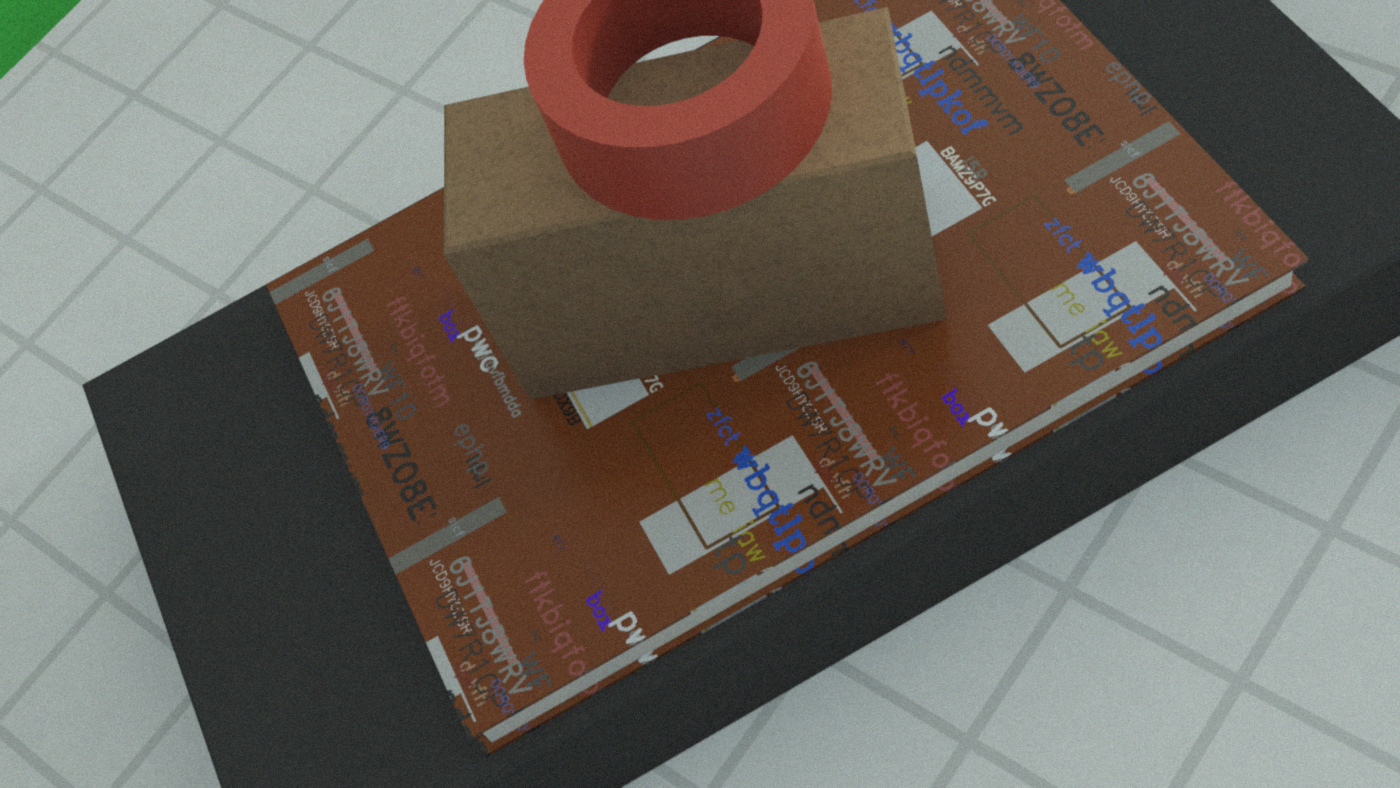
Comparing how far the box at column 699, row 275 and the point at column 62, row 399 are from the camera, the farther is the point at column 62, row 399.
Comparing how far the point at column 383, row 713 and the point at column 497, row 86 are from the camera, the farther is the point at column 497, row 86.
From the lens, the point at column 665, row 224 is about 287 mm away.
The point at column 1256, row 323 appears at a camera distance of 315 mm.
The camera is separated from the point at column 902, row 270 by 304 mm.
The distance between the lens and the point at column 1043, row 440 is 312 mm.
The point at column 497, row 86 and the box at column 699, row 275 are 156 mm apart.
